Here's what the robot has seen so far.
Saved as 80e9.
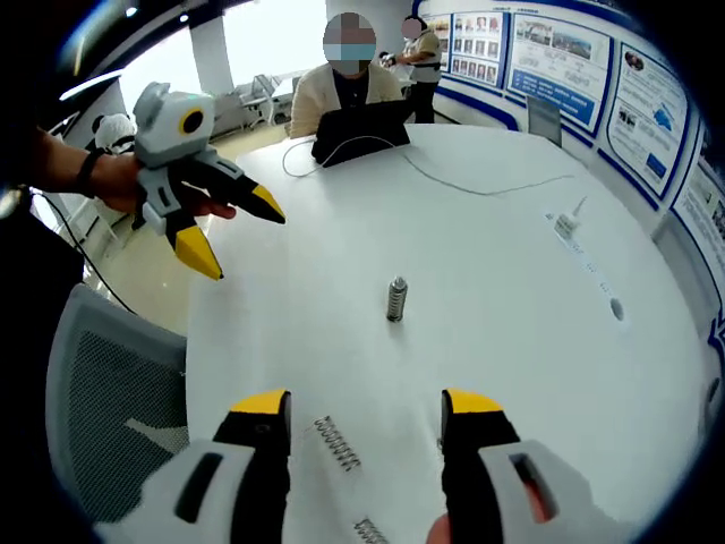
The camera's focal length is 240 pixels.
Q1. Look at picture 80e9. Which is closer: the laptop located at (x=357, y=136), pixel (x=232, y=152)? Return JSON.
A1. {"estimate": "laptop located at (x=357, y=136)"}

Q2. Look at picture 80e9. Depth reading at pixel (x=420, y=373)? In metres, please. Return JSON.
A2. {"estimate_m": 0.199}

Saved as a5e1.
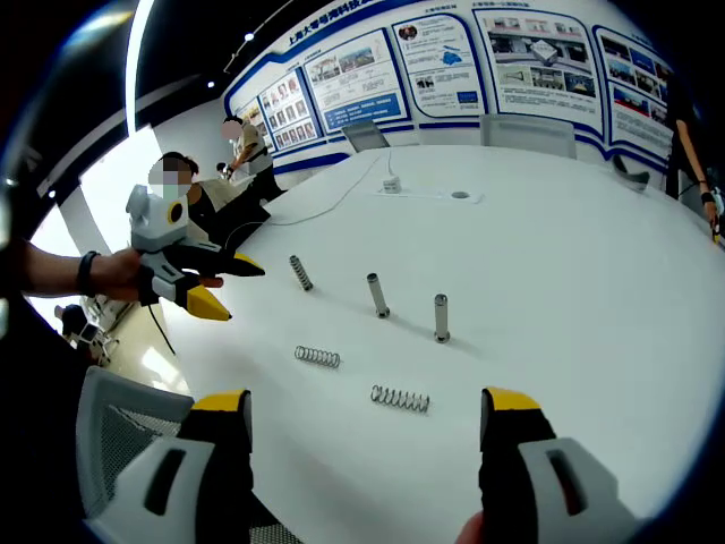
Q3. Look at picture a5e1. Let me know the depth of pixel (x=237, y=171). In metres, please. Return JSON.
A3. {"estimate_m": 2.105}

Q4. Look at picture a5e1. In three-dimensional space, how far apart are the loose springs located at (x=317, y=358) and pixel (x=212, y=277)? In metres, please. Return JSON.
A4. {"estimate_m": 0.174}

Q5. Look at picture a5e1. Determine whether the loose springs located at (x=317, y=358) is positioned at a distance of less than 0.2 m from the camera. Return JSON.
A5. {"estimate": false}

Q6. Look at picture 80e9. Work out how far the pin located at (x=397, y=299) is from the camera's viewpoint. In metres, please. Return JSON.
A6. {"estimate_m": 0.199}

